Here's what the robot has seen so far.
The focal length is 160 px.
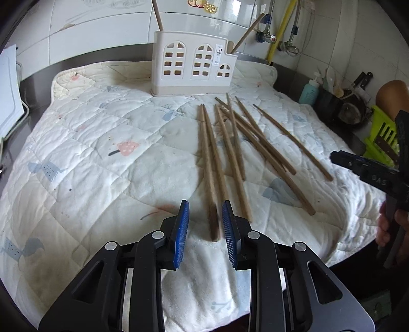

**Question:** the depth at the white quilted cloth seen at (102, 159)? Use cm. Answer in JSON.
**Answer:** {"answer_cm": 15.2}

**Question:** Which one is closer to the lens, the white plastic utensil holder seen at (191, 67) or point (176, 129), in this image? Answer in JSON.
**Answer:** {"answer": "point (176, 129)"}

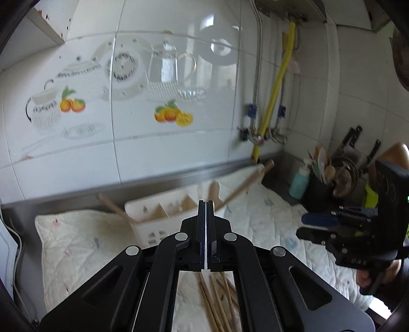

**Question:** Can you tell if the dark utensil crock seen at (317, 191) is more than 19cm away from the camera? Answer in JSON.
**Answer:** {"answer": true}

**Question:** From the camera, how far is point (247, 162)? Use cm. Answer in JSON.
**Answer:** {"answer_cm": 54.1}

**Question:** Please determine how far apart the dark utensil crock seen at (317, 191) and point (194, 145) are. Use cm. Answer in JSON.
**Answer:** {"answer_cm": 46.3}

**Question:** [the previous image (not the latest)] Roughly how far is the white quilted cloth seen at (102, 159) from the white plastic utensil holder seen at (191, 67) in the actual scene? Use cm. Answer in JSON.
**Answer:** {"answer_cm": 24.7}

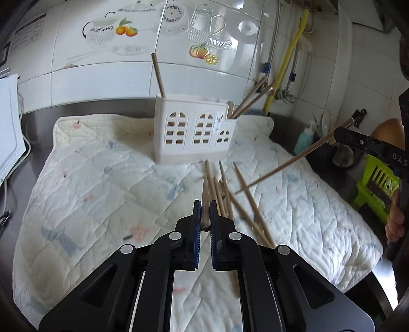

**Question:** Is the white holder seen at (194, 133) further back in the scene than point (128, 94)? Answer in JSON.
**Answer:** {"answer": false}

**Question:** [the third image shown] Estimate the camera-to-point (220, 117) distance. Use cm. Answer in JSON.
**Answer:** {"answer_cm": 33.3}

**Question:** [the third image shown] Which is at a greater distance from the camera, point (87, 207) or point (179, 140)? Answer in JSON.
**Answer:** {"answer": "point (179, 140)"}

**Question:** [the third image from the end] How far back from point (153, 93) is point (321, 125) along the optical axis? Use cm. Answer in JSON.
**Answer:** {"answer_cm": 6.7}

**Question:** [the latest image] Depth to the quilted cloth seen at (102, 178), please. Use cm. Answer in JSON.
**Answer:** {"answer_cm": 25.1}

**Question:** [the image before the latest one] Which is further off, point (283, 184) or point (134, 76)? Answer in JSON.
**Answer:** {"answer": "point (283, 184)"}

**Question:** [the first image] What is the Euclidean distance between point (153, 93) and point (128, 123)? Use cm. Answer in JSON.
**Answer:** {"answer_cm": 13.1}

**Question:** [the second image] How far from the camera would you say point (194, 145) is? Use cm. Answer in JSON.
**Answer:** {"answer_cm": 42.5}

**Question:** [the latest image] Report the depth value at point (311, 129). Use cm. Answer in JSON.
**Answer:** {"answer_cm": 52.9}

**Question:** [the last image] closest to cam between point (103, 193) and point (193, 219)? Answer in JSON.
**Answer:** {"answer": "point (193, 219)"}

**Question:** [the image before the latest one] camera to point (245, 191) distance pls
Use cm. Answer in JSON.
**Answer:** {"answer_cm": 55.5}

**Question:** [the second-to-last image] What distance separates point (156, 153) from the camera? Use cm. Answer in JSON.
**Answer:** {"answer_cm": 37.6}

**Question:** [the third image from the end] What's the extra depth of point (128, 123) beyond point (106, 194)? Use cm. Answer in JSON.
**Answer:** {"answer_cm": 8.5}

